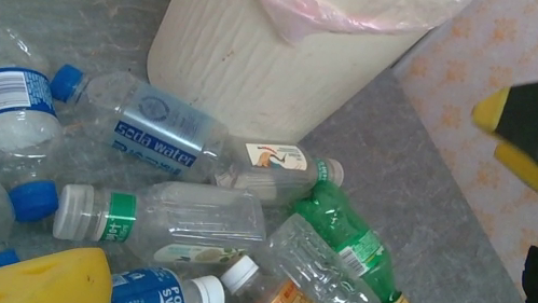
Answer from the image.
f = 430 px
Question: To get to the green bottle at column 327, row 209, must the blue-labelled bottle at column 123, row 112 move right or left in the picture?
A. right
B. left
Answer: A

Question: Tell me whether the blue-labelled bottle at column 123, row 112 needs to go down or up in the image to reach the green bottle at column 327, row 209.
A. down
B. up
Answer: A

